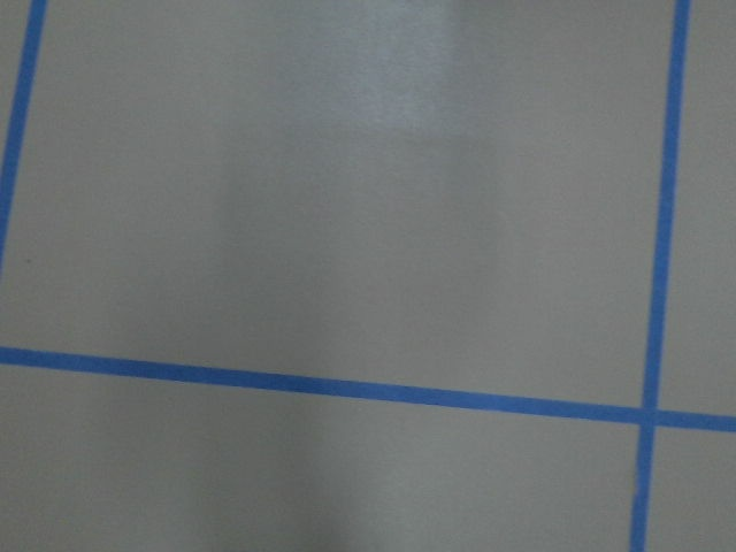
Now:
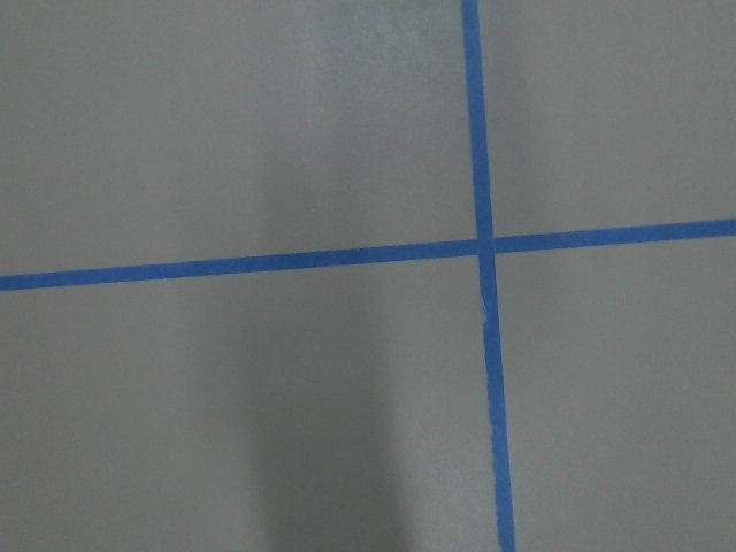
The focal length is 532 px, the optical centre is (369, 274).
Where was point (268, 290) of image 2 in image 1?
[423, 425]
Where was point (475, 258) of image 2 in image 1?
[635, 426]
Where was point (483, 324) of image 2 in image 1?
[635, 495]
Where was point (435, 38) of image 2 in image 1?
[630, 201]
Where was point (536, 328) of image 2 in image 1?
[684, 506]
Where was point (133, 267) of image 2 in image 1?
[281, 376]
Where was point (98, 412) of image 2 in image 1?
[213, 528]
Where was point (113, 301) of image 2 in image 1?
[251, 409]
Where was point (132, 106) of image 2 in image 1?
[309, 204]
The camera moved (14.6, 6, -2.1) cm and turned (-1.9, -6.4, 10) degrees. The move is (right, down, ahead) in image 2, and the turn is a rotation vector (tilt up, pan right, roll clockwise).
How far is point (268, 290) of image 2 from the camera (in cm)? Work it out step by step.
Same point in image 1: (423, 425)
Lens distortion: small
Corrected for the turn = (423, 425) rotated by (1.9, 6.4, -10) degrees = (507, 392)
Shift in x = 507 − 268 = 239 px
Pixels from centre = 507 − 369 = 138 px
Depth = (focal length × move right − pixels from centre × move ahead) ÷ shift = (532 × 14.6 − 138 × (-2.1)) ÷ 239 = (7767.2 − (-289.8)) ÷ 239 = 8057 ÷ 239 = 33.7 cm
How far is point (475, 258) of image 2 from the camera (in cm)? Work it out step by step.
Same point in image 1: (635, 426)
Lens distortion: small
Corrected for the turn = (635, 426) rotated by (1.9, 6.4, -10) degrees = (734, 360)
Shift in x = 734 − 475 = 259 px
Pixels from centre = 734 − 369 = 365 px
Depth = (focal length × move right − pixels from centre × move ahead) ÷ shift = (532 × 14.6 − 365 × (-2.1)) ÷ 259 = (7767.2 − (-766.5)) ÷ 259 = 8533.7 ÷ 259 = 32.9 cm
